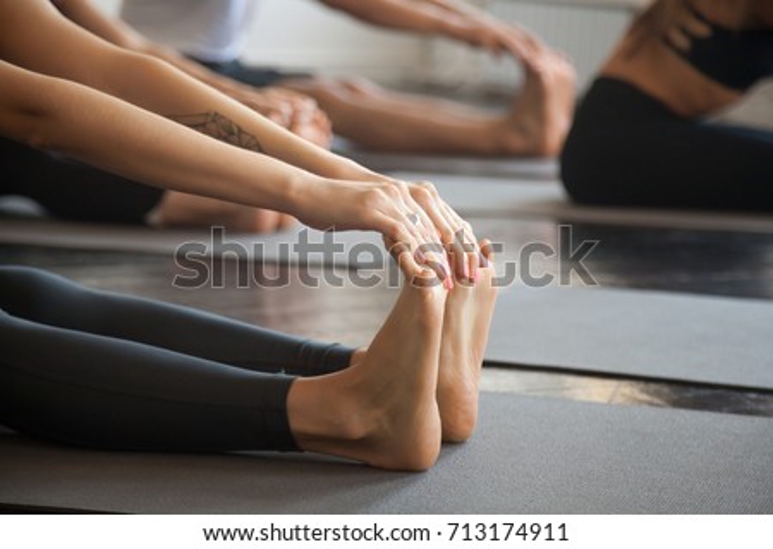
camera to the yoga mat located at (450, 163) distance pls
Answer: 432.9 cm
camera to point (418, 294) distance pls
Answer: 191.8 cm
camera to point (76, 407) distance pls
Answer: 202.1 cm
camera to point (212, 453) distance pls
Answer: 206.7 cm
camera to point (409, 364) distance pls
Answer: 195.2 cm
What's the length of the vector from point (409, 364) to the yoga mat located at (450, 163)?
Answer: 240.3 cm
